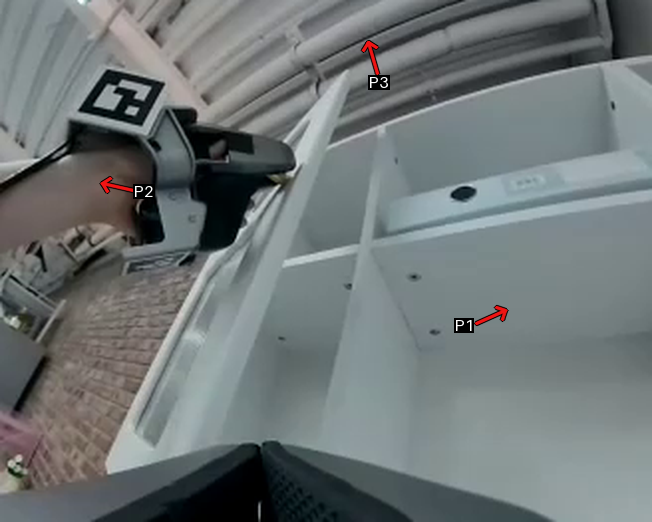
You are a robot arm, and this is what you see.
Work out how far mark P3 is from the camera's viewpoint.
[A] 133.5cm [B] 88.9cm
A
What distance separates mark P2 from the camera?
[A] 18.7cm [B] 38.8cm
A
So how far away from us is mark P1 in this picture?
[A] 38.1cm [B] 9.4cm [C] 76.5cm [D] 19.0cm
A
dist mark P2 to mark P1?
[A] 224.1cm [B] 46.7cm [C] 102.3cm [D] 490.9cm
B
